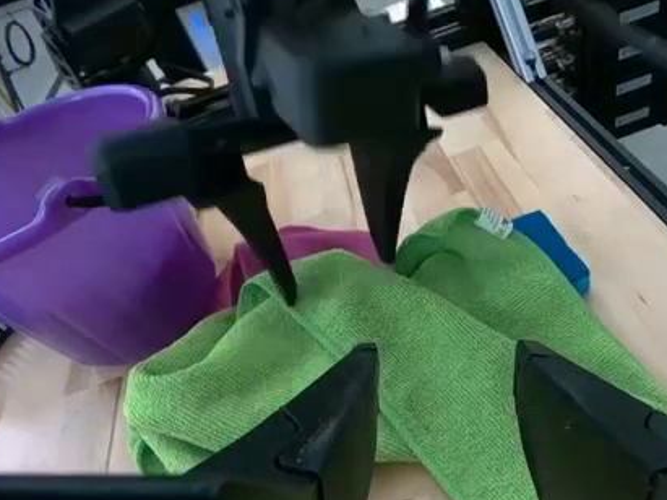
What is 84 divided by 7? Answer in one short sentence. 84 divided by 7 is 12.
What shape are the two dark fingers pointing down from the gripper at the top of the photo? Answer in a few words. Long and tapered.
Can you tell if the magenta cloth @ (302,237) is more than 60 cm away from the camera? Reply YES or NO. NO
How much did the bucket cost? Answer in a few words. Can't tell from the photo.
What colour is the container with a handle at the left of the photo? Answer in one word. Purple
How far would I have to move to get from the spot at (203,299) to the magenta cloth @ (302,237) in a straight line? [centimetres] 7.6 cm
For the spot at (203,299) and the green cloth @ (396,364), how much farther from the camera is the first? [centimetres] 9.5 cm
